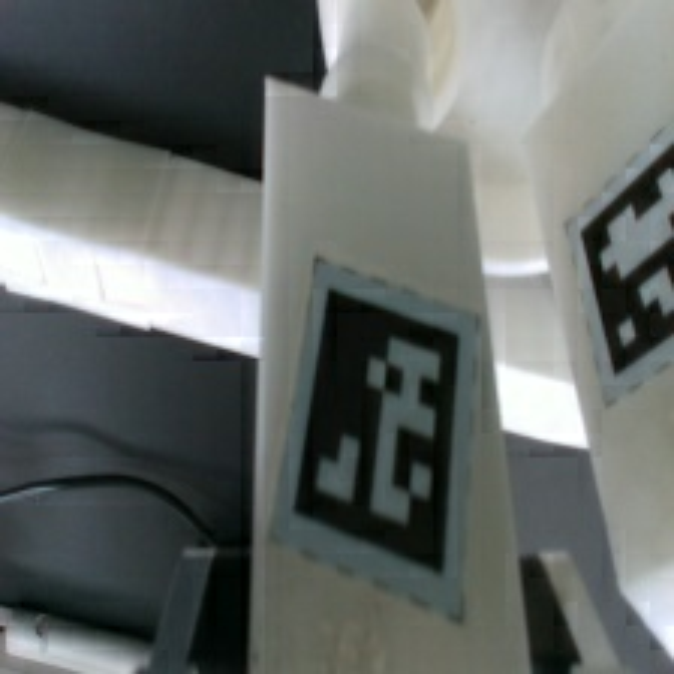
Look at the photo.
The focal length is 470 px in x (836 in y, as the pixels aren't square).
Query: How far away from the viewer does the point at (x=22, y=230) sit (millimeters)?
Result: 152
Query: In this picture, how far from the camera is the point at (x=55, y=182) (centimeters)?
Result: 15.9
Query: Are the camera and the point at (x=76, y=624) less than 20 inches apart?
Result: Yes.
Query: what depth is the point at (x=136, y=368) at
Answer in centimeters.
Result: 23.3
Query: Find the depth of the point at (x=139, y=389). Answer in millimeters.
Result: 240
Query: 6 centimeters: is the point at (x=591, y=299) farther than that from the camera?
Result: Yes.
